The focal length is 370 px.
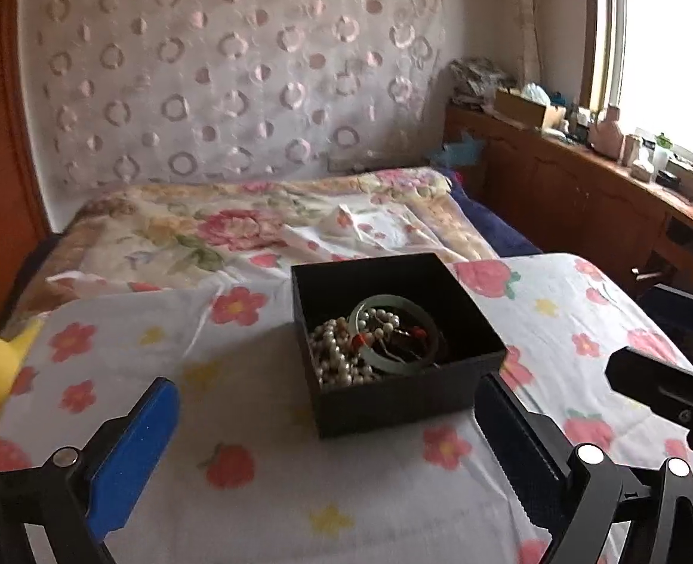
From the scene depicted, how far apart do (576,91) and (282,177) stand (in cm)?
176.1

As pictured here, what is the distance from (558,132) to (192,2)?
1907 millimetres

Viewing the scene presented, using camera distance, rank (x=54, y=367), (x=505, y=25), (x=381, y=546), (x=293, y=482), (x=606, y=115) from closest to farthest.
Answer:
(x=381, y=546), (x=293, y=482), (x=54, y=367), (x=606, y=115), (x=505, y=25)

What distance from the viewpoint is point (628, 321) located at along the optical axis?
0.334 m

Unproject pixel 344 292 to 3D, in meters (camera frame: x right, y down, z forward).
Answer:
(-0.002, 0.009, 0.308)

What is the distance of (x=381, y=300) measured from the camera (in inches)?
11.45

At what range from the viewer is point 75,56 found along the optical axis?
1.233 metres

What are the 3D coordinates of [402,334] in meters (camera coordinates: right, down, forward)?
(0.042, 0.039, 0.270)

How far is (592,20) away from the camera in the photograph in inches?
47.41

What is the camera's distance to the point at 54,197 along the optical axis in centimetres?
159.4

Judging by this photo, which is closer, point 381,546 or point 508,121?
point 381,546

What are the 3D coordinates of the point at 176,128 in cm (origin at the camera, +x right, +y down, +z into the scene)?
(-88.9, -81.0, 167.2)

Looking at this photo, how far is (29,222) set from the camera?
2.658ft

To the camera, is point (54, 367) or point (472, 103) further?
point (472, 103)

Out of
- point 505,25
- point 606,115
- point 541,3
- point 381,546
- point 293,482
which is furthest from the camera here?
point 505,25

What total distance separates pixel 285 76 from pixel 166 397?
197.2 cm

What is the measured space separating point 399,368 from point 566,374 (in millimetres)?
163

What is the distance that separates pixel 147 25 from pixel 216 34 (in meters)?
0.377

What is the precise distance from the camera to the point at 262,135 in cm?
185.2

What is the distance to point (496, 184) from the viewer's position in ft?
5.786

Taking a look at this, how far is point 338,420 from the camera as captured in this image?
21.5 cm

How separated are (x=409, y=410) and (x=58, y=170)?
2221 millimetres
